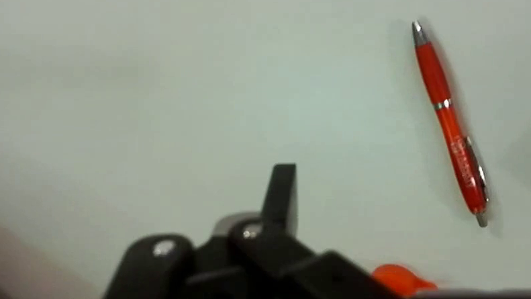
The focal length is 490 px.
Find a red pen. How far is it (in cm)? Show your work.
Position in the image: (452, 125)
Edges: (417, 21), (486, 223)
Size in pixels = √((486 - 417)² + (223 - 21)²) = 213 px
Physical size ≈ 14.0 cm
Depth = focal length × physical size / size in pixels = 490 × 14.0 / 213 = 32.2 cm
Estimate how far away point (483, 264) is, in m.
0.338
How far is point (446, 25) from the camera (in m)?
0.303
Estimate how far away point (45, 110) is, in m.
0.460
